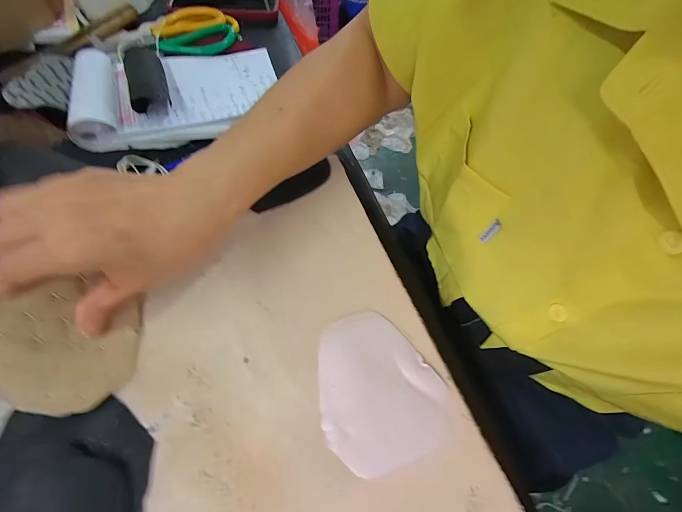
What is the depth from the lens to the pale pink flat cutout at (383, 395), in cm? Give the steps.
Opposite edges: (374, 312), (374, 479)
True size across the line of sight ≈ 11.9 cm
Size in the image = 479 − 312 = 167 px
Focal length ≈ 330 px
Depth = focal length × true size / size in the image = 330 × 11.9 / 167 = 23.5 cm
